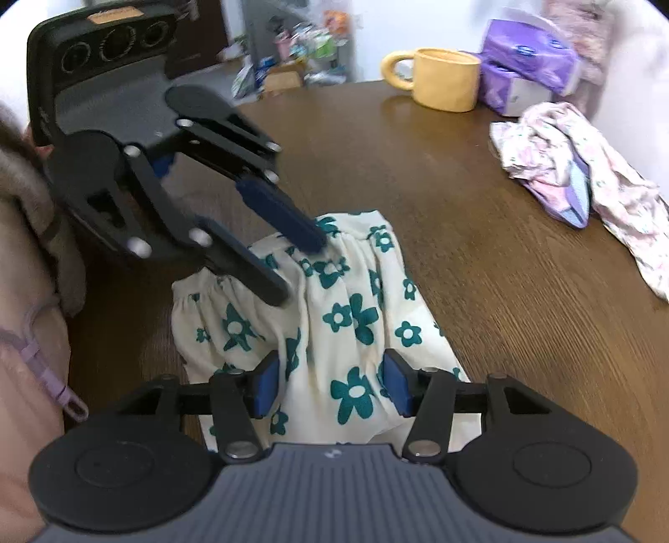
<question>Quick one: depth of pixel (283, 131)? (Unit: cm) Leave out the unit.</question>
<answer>34.6</answer>
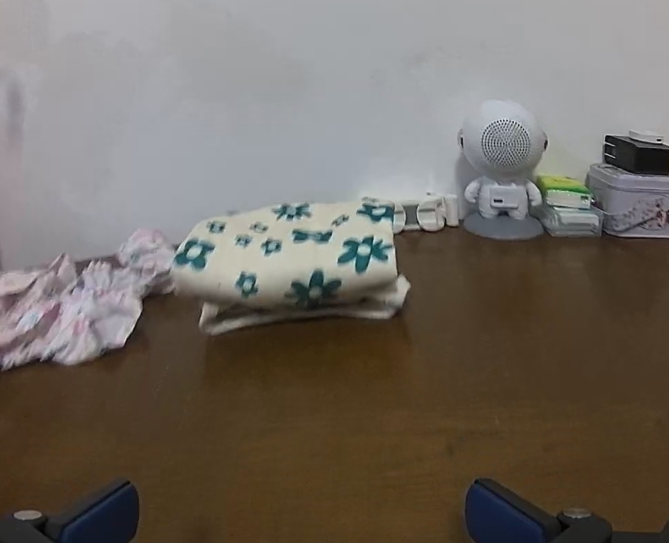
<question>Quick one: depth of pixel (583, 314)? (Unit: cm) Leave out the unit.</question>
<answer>33.1</answer>
